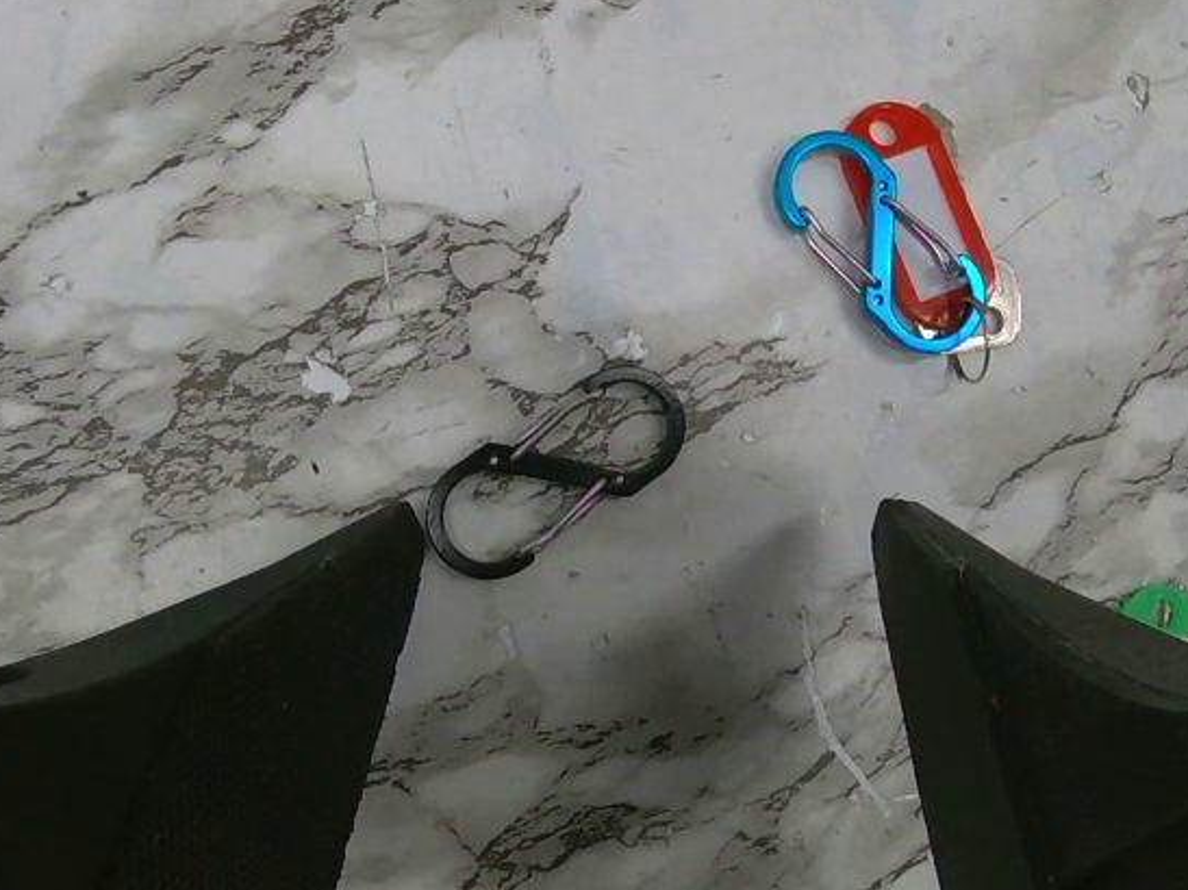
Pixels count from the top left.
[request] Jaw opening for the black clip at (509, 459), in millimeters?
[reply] 19mm
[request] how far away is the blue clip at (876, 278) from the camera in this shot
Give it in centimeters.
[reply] 16.7cm
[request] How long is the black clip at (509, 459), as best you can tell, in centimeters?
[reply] 5.2cm
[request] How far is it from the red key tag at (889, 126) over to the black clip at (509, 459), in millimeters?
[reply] 103mm
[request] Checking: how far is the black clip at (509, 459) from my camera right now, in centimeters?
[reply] 15.6cm
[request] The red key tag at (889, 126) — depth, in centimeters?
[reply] 17.6cm
